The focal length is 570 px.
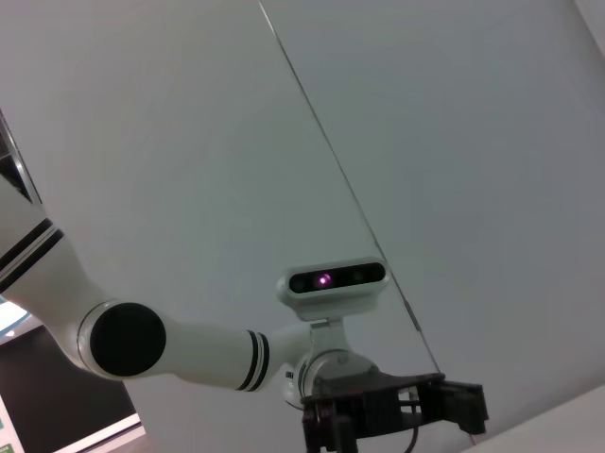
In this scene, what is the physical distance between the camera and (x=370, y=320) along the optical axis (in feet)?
2.598

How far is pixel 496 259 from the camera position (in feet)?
2.584

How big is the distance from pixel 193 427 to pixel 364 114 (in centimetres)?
47.6

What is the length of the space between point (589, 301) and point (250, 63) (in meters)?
0.567

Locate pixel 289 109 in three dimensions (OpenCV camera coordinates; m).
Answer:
(-0.026, -0.160, 0.767)

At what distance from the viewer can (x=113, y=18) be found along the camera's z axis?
2.518 ft

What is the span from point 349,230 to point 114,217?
12.39 inches

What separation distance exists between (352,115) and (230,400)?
416mm

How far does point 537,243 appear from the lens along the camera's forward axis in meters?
0.797

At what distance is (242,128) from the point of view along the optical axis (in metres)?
0.764

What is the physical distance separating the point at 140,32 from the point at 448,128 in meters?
0.436

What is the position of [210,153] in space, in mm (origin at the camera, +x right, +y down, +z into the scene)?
(-132, -100, 767)

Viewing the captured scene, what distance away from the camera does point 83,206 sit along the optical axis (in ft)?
2.535

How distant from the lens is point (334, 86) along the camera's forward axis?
2.578 feet

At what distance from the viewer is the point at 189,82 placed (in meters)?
0.765

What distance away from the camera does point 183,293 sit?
76.8cm

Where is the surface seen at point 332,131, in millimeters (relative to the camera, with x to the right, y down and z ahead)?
(32, -131, 776)

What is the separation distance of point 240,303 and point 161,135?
249 mm
